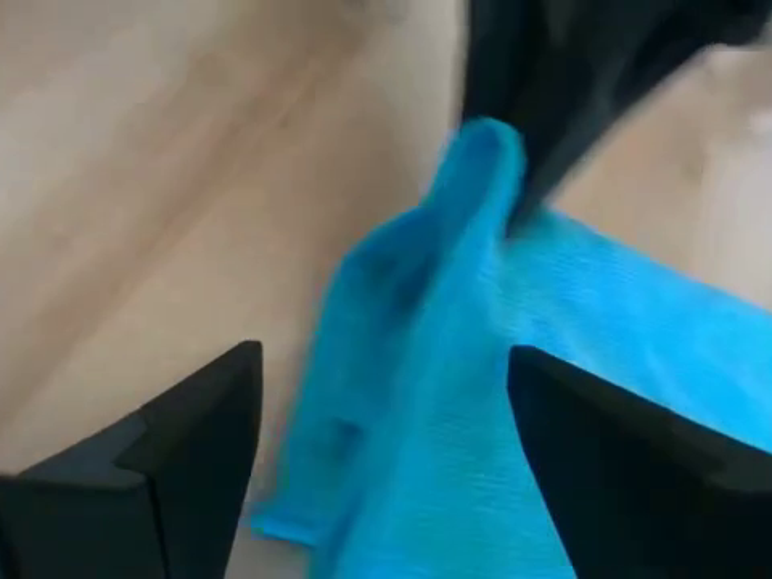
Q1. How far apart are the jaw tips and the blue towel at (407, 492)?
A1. Approximately 29 mm

